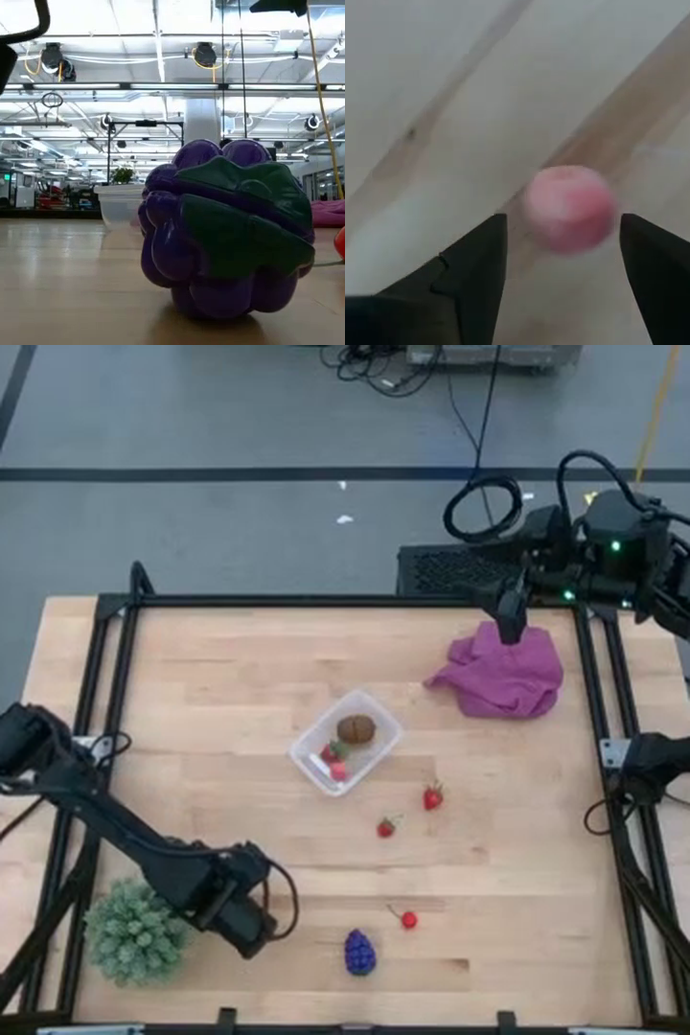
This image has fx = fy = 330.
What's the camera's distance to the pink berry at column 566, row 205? 12.1 cm.
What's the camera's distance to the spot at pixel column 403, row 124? 12.7 cm.
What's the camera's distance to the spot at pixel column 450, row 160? 13.0 cm.
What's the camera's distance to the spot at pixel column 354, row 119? 12.7 cm.
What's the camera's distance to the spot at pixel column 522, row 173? 13.0 cm.
